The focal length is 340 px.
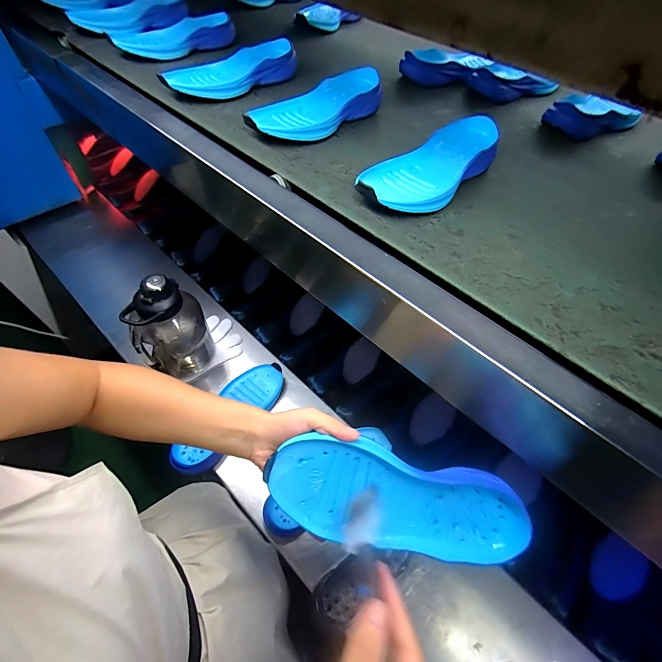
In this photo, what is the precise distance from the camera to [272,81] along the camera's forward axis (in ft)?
1.875

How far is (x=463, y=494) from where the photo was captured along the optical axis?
0.338m

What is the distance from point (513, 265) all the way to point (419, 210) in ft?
0.401

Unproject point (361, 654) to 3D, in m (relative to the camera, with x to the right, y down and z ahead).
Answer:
(0.018, 0.192, 0.203)

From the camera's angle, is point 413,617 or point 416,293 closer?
point 416,293

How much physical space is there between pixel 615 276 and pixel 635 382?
0.139 meters

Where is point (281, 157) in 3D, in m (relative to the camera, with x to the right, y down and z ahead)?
(-0.068, -0.237, 0.469)

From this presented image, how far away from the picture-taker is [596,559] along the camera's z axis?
0.592 m

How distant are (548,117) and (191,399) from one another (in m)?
0.679

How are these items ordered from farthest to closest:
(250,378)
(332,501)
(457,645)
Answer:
(250,378), (457,645), (332,501)

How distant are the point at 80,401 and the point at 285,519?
0.374 metres

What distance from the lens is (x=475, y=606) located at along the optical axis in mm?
520

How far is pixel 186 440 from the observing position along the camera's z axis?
0.352 m

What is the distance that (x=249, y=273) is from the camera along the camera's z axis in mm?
892

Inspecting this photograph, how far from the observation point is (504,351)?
0.300 metres

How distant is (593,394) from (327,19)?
879mm

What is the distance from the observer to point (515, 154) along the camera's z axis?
517mm

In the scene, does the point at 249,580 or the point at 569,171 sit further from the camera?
the point at 569,171

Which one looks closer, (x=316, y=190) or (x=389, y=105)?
(x=316, y=190)

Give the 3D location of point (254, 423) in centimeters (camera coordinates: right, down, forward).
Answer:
(-7.6, 9.3, 34.3)

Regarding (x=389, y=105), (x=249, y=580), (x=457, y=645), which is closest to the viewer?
(x=249, y=580)

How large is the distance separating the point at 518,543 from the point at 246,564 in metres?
0.304

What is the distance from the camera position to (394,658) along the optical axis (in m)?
0.208
